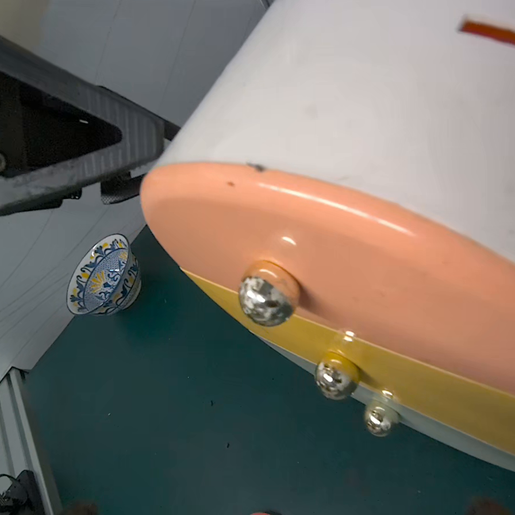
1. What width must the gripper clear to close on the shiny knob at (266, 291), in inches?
0.7 in
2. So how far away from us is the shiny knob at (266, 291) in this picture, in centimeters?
11.1 cm
